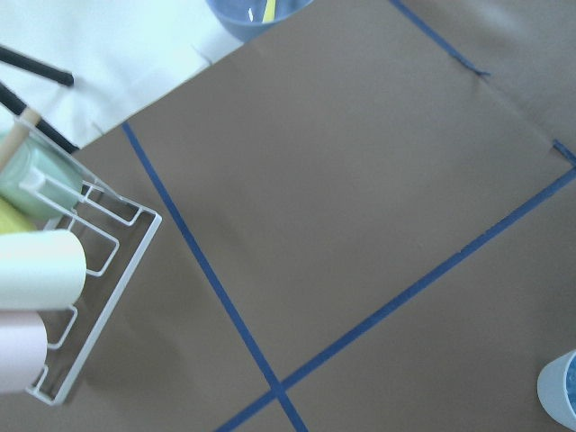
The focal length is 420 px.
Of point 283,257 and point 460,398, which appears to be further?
point 283,257

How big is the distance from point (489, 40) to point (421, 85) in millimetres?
109

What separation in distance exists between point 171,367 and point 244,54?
0.414m

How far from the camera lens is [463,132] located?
0.491 meters

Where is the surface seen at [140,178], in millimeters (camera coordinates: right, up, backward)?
(-187, 51, -532)

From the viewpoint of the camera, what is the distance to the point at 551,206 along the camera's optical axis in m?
0.444

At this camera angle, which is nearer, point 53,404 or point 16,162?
point 16,162

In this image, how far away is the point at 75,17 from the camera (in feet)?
2.661

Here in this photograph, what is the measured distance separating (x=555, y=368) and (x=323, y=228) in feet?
0.823

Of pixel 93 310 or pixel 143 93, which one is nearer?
pixel 93 310

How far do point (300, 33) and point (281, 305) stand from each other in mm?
375

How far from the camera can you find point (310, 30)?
58.1cm

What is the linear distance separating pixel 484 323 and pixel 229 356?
0.258 meters

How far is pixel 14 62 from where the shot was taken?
635mm

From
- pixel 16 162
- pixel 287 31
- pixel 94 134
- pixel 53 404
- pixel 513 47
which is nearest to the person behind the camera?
pixel 16 162

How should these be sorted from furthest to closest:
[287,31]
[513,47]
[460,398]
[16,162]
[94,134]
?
[94,134], [287,31], [513,47], [460,398], [16,162]

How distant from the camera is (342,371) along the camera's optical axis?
0.415 meters

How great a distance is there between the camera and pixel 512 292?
16.46 inches

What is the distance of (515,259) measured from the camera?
0.430 m

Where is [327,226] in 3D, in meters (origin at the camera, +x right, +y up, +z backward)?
(0.044, -0.009, -0.473)

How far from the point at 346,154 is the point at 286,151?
0.074 m

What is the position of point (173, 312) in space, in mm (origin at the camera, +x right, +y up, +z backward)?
(-127, -104, -462)

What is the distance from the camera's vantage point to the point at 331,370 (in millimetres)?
417
